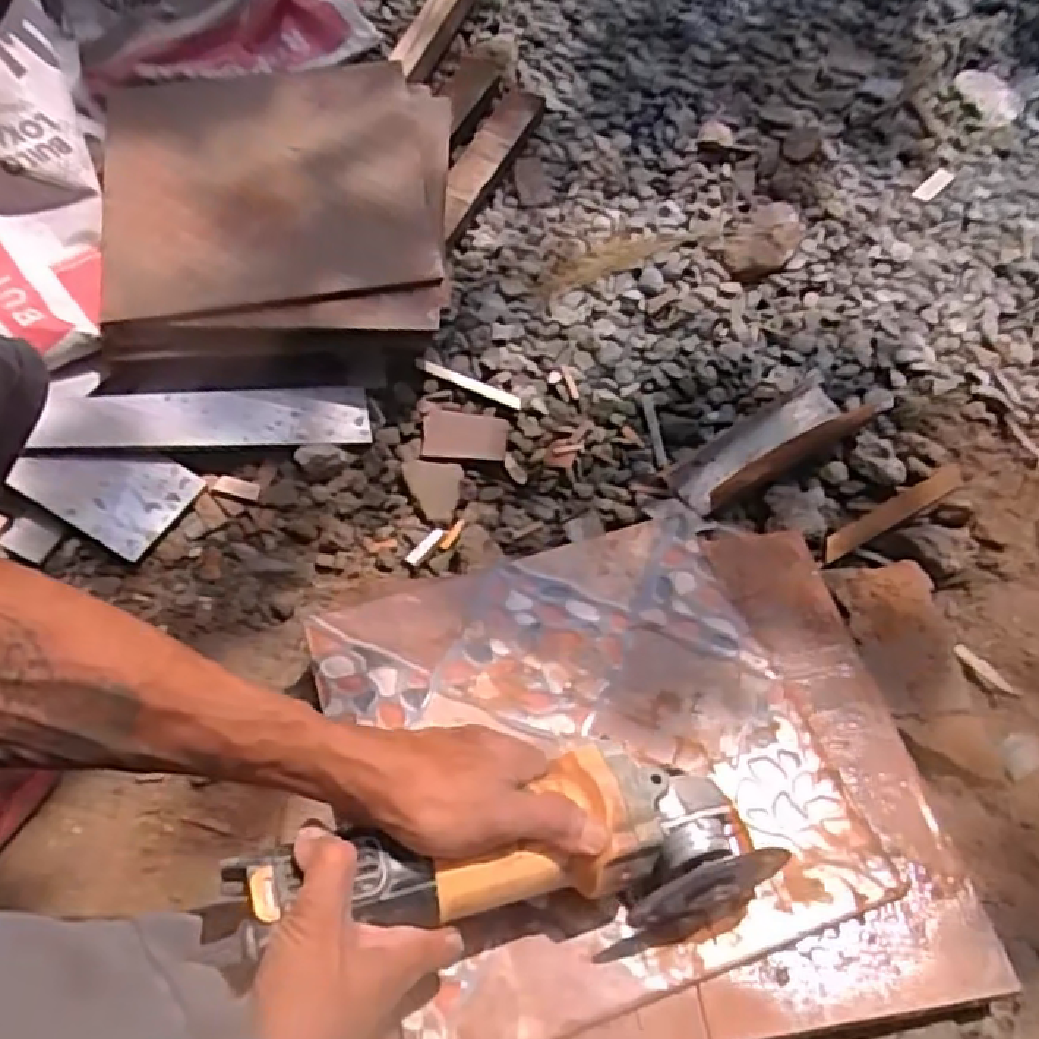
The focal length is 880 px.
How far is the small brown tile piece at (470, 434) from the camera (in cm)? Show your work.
Opposite edges: (422, 432), (507, 443)
Actual span: about 8.2 cm
Span in the image = sqrt((507 - 422)^2 + (443 - 432)^2) = 86 px
Distance = focal length * actual span / span in the image = 880 * 8.2 / 86 = 83.9 cm
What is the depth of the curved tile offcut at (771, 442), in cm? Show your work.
Opposite edges: (695, 513), (874, 406)
Actual span: about 19.8 cm
Span in the image = sqrt((874 - 695)^2 + (513 - 406)^2) = 209 px
Distance = focal length * actual span / span in the image = 880 * 19.8 / 209 = 83.4 cm
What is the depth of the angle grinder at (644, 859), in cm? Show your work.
Opposite edges: (224, 863), (792, 856)
Actual span: about 30.7 cm
Span in the image = sqrt((792 - 224)^2 + (863 - 856)^2) = 568 px
Distance = focal length * actual span / span in the image = 880 * 30.7 / 568 = 47.6 cm
